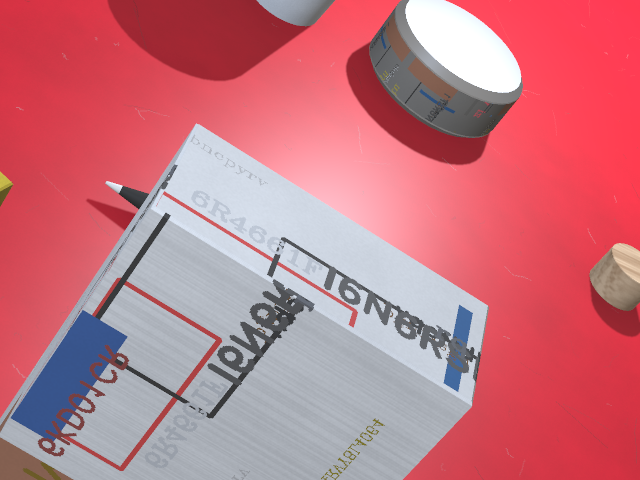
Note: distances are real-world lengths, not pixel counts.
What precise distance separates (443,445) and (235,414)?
280mm

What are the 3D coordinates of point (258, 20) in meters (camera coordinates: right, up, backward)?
(-0.033, 0.117, -0.814)

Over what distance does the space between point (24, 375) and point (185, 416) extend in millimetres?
178

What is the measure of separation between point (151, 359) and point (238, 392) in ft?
0.076

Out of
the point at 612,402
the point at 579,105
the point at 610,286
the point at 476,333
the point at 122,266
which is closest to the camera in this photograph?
the point at 122,266

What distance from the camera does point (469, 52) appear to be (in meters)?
0.840

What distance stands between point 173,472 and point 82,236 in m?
0.236

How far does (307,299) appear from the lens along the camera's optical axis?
36.0 centimetres

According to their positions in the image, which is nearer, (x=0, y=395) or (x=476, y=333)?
(x=476, y=333)

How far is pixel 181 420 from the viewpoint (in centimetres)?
38.8

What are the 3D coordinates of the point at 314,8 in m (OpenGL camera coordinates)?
(-0.003, 0.125, -0.825)

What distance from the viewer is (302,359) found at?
1.212 feet

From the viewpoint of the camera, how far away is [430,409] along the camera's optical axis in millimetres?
370

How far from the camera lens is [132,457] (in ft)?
1.306

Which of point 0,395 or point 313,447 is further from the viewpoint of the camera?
point 0,395

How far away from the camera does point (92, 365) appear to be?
1.258 feet

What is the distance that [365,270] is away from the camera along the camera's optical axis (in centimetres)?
38.1
